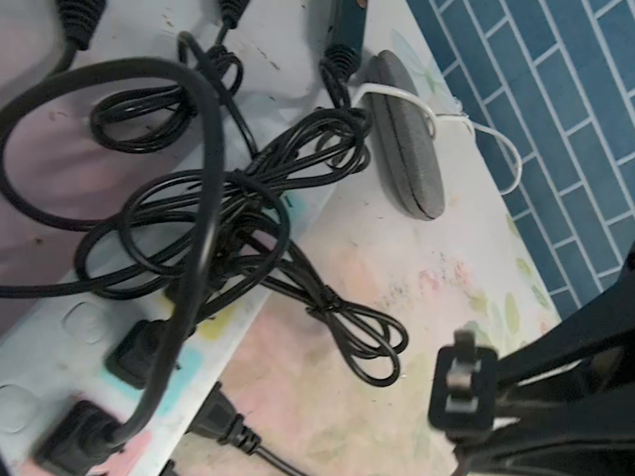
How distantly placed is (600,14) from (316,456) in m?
0.545

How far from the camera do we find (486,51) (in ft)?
1.969

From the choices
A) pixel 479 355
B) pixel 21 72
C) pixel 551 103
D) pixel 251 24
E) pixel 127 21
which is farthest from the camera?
pixel 551 103

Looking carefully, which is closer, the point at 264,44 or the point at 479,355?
the point at 479,355

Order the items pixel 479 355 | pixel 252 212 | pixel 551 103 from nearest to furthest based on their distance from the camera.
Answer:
pixel 479 355 → pixel 252 212 → pixel 551 103

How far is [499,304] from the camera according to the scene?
469 millimetres

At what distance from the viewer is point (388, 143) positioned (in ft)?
1.404

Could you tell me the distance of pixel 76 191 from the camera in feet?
0.897

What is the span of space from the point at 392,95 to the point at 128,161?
231 mm

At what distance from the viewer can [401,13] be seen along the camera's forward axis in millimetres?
564

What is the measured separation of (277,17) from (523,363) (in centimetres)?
36.1

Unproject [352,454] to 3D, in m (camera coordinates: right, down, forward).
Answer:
(0.024, 0.140, 0.298)

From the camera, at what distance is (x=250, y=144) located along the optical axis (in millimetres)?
301

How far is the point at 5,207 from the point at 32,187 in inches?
0.59

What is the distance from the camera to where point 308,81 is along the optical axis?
41.0cm

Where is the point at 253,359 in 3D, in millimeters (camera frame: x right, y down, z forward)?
(-37, 72, 289)

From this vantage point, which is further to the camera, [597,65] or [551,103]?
[551,103]

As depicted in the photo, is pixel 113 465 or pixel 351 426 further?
pixel 351 426

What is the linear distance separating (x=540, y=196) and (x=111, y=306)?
568 mm

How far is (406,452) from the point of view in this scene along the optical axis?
323 mm

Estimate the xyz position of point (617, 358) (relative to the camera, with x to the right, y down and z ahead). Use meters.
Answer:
(0.101, 0.038, 0.130)

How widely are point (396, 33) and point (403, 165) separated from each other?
197 mm

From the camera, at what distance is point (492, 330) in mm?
443
